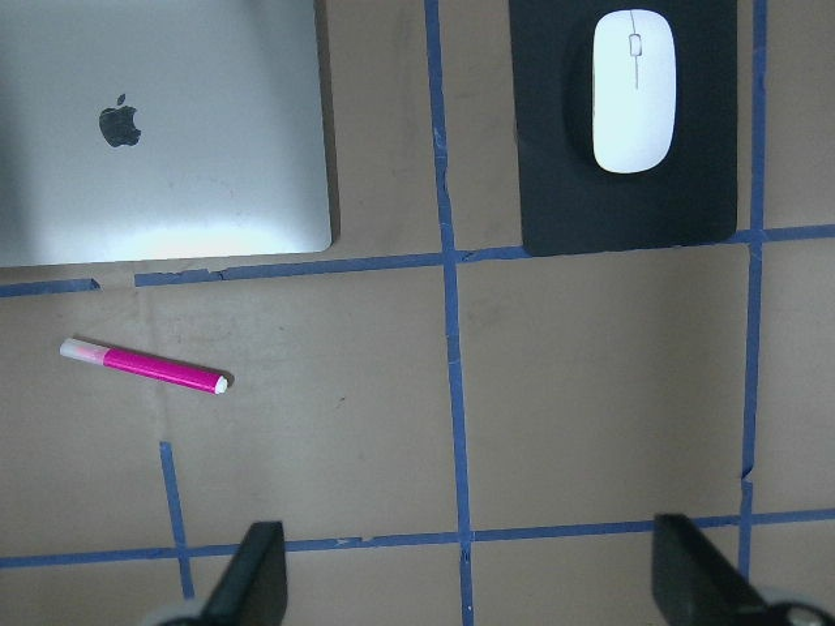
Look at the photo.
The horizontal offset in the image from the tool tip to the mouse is fourteen centimetres right.
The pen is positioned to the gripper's left.
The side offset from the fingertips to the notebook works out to twenty-one centimetres left.
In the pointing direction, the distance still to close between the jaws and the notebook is thirty-one centimetres.
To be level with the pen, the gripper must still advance thirty-three centimetres.
